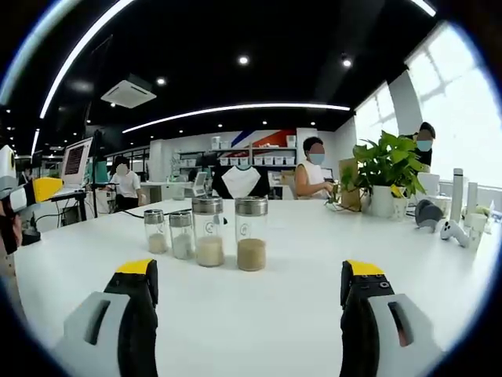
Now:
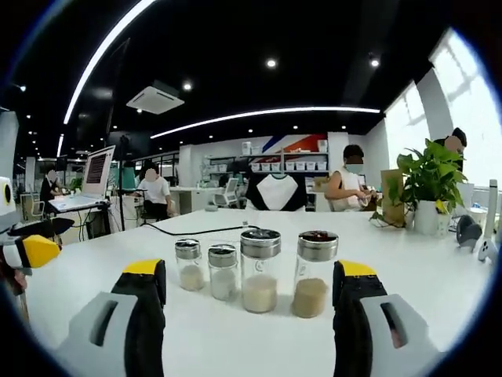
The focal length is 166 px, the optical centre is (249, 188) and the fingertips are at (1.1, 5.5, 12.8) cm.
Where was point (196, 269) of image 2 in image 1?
[161, 235]
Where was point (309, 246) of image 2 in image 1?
[242, 203]
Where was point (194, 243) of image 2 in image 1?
[158, 211]
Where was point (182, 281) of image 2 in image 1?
[149, 246]
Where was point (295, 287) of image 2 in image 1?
[237, 244]
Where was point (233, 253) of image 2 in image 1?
[188, 215]
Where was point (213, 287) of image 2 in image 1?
[174, 247]
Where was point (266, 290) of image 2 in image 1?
[213, 244]
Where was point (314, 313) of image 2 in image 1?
[255, 267]
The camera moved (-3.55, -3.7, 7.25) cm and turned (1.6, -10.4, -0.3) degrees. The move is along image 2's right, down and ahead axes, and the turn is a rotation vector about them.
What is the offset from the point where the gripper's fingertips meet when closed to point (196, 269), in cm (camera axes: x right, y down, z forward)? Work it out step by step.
In image 1: (161, 235)
Lens distortion: too large to triangulate
Depth by eye ≈ 24.5 cm
Right of the camera ≈ -9.0 cm
Down from the camera ≈ 13.8 cm
From the fingertips = (right, down, depth) − fingertips = (-9.0, 13.8, 24.5) − (1.1, 5.5, 12.8) = (-10.1, 8.3, 11.7) cm
Is that point where the fingertips would close? no
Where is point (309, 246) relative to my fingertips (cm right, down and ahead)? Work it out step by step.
In image 1: (242, 203)
Lens distortion: too large to triangulate
Depth by eye ≈ 17.7 cm
Right of the camera ≈ 7.0 cm
Down from the camera ≈ 6.8 cm
From the fingertips = (right, down, depth) − fingertips = (7.0, 6.8, 17.7) − (1.1, 5.5, 12.8) = (5.9, 1.3, 4.9) cm
Is that point where the fingertips would close? no
